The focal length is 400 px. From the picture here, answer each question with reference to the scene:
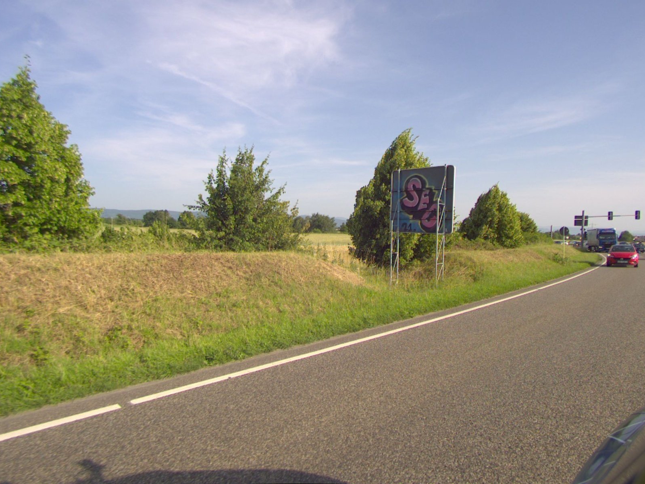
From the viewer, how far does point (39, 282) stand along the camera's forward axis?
550cm

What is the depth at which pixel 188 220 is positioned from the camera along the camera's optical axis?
35.6ft

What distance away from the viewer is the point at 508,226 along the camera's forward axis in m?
30.1

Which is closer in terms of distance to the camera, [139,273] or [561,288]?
[139,273]

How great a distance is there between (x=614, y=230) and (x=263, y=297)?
255 ft

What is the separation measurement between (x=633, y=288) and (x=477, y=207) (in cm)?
1829

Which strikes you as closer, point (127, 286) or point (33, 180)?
point (127, 286)

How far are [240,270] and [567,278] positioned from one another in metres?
15.1

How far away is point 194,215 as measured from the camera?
10154mm

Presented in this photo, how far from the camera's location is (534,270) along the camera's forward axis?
19.3 m

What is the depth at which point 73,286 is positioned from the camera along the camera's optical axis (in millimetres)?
5665

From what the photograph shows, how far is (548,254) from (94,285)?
28.2 m

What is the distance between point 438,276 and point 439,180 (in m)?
3.97

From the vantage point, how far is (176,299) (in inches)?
253

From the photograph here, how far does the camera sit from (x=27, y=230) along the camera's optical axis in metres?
7.67

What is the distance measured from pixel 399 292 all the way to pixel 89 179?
8166 mm

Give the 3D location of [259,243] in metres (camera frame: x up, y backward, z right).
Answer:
(-0.03, -11.92, -1.92)

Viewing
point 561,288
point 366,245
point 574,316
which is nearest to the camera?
point 574,316

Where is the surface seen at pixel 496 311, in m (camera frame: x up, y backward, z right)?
(-1.48, -9.13, 3.85)

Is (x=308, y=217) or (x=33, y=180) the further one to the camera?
(x=308, y=217)

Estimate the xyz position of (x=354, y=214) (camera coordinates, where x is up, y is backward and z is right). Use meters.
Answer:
(1.24, -18.86, 1.50)

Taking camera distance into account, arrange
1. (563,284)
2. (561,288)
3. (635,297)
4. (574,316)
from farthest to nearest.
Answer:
1. (563,284)
2. (561,288)
3. (635,297)
4. (574,316)

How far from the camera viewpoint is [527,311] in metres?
9.02
